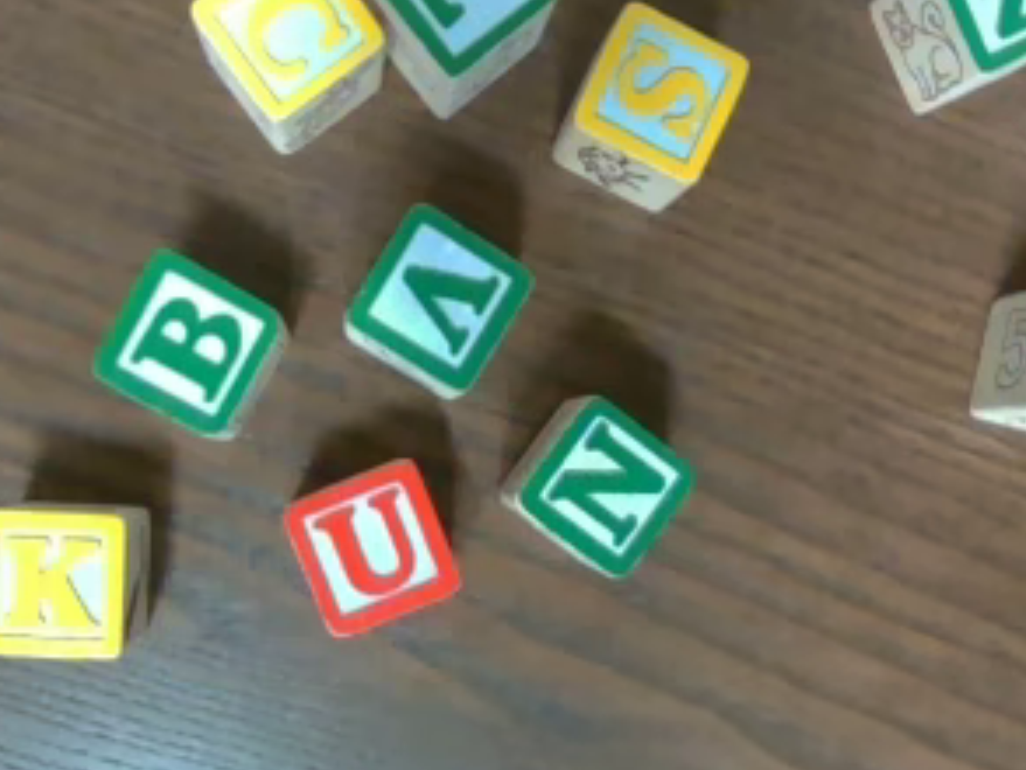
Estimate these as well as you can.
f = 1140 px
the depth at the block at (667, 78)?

0.239 m

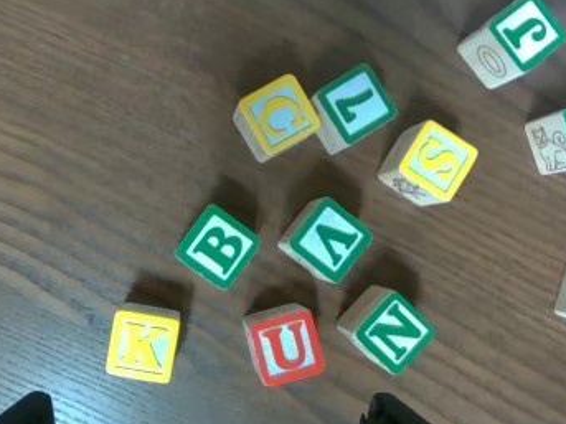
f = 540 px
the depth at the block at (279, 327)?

0.249 m

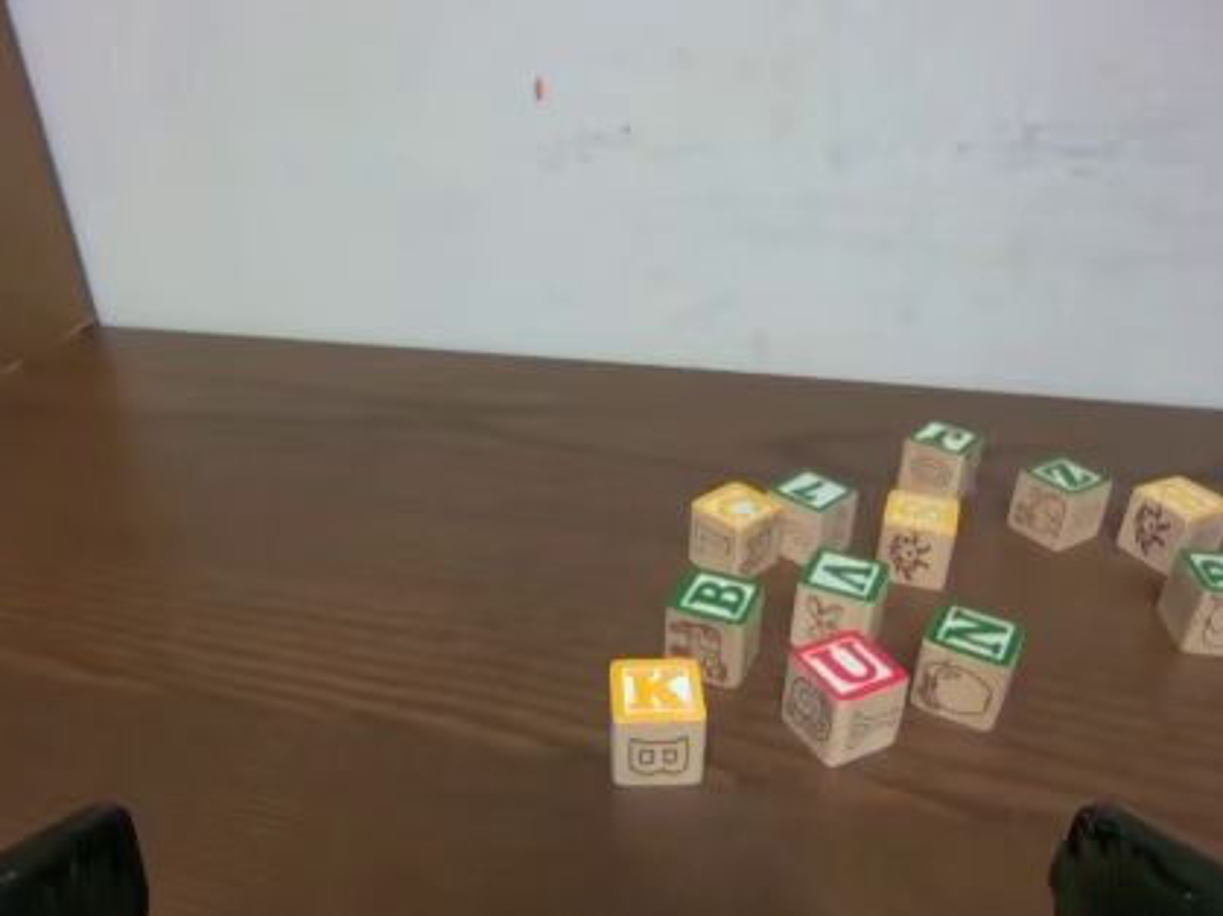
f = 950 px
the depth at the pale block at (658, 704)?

0.306 m

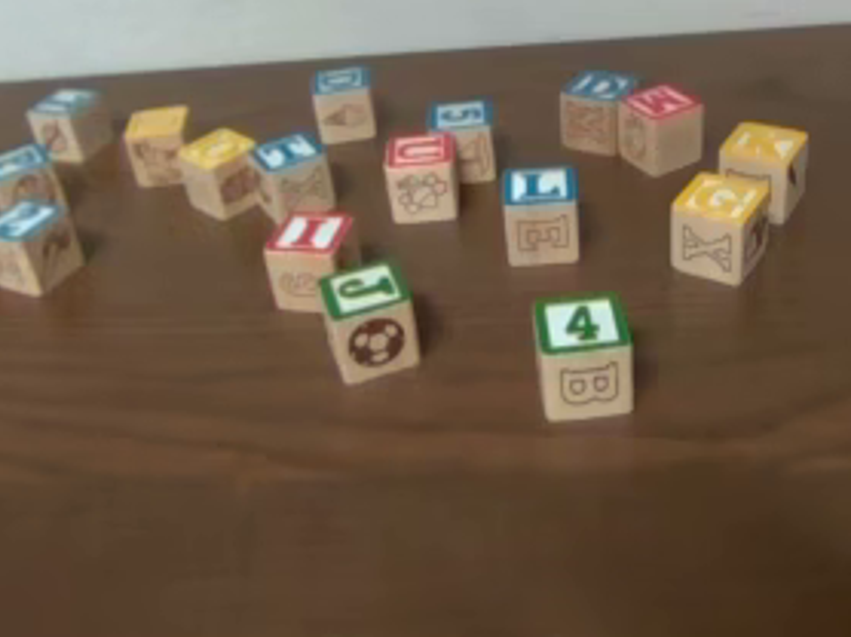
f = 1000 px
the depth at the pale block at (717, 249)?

0.388 m

